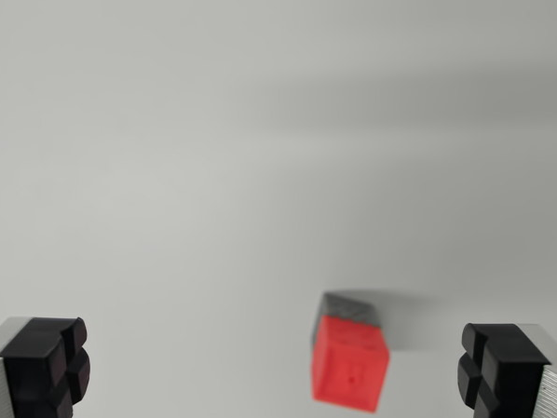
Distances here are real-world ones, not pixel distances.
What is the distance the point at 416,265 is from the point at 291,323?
143mm

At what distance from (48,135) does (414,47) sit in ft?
1.194

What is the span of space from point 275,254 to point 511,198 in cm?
23.8

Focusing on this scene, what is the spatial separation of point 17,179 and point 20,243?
67mm

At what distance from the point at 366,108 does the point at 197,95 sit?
6.41 inches

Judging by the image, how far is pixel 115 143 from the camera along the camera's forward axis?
471mm

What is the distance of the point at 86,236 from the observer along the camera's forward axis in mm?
490

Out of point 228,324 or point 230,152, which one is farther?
point 228,324

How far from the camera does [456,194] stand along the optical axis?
1.513ft

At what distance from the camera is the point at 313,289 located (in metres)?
0.488

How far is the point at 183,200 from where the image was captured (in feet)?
1.567

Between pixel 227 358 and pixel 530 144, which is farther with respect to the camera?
pixel 227 358

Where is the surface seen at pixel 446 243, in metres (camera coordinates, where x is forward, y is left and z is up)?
(0.471, -0.168, -0.034)

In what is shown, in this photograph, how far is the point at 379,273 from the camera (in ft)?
1.577

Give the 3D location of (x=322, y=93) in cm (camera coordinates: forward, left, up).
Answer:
(45.1, -4.2, 11.1)

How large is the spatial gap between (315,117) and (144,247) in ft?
0.715

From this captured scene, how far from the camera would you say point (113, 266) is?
49.4cm

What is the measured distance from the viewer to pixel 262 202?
0.474 m

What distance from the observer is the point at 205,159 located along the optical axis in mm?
469

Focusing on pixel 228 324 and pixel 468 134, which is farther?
pixel 228 324

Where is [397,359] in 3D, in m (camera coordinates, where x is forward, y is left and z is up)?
(0.496, -0.125, -0.159)
